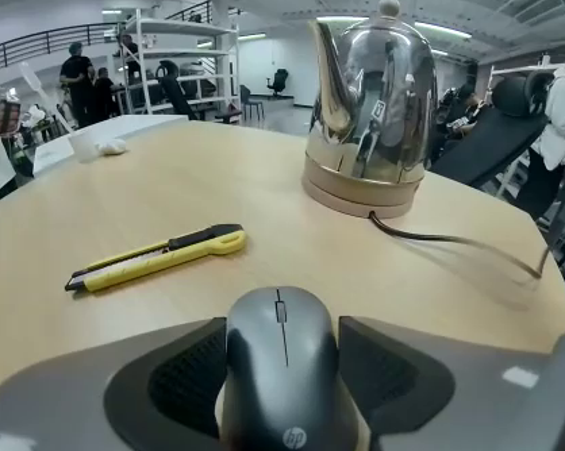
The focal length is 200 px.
- At what distance from the camera does the point at (229, 141) appear? No need to be exact.
- The point at (229, 141) sits about 438 millimeters away.
- If you stretched a string from the point at (229, 141) straight to the point at (203, 313), how long would it be? No need to be exact.
- It comes to 408 millimeters.
- For this image, determine the depth of the point at (148, 204). No need to be exact.
- 230 millimeters, roughly.
- Please compare the point at (214, 238) and the point at (203, 313) and say which is nearer to the camera.
- the point at (203, 313)
